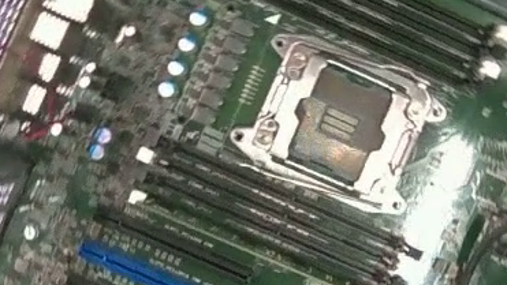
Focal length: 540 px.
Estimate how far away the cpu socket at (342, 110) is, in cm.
30.1
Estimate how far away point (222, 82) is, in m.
0.292
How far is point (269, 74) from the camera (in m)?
0.300
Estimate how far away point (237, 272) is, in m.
0.296
